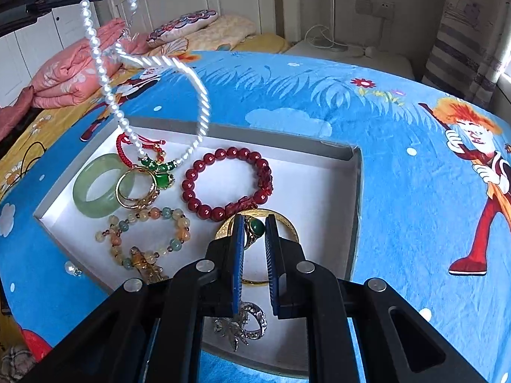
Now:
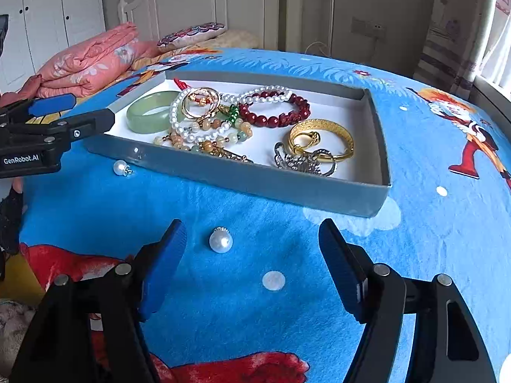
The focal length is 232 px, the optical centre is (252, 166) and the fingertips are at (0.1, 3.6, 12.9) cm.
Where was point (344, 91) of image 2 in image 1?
[325, 150]
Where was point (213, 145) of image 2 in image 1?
[143, 261]
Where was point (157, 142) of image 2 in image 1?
[96, 242]
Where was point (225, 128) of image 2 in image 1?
[164, 221]
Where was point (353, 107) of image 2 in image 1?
[338, 168]
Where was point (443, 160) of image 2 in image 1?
[447, 254]
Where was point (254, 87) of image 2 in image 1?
[209, 141]
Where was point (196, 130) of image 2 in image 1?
[133, 222]
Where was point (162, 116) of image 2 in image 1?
[103, 201]
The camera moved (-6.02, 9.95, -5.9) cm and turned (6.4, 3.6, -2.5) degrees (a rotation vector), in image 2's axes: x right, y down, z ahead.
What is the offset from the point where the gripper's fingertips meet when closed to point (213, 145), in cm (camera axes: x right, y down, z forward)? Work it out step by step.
Match in image 1: (143, 261)
Lens distortion: too large to triangulate
Estimated depth ≈ 19.2 cm
Right of the camera = (x − centre x) × depth / focal length = (213 − 252) × 19.2 / 232 = -3.2 cm
Down from the camera = (y − centre y) × depth / focal length = (145 − 166) × 19.2 / 232 = -1.7 cm
Offset = (right, down, depth) − fingertips = (-3.2, -1.7, 19.2) − (0.1, 3.6, 12.9) = (-3.3, -5.3, 6.3) cm
Would the fingertips close on that exact spot? no
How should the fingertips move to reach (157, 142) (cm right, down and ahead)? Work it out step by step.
Match in image 1: (96, 242)
Lens distortion: too large to triangulate
Estimated depth ≈ 20.7 cm
Right of the camera ≈ -9.1 cm
Down from the camera ≈ -2.3 cm
Offset = (right, down, depth) − fingertips = (-9.1, -2.3, 20.7) − (0.1, 3.6, 12.9) = (-9.2, -5.9, 7.8) cm
Would the fingertips close on that exact spot? no
